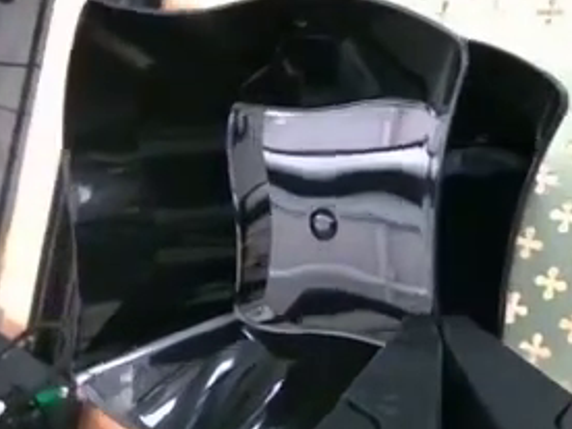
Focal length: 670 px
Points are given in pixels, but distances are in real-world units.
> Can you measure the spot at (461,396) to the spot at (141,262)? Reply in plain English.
Best guess: 80 mm.
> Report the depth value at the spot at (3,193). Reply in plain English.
2906 mm or so.
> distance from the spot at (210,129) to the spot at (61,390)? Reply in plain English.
Straight line: 442 mm.
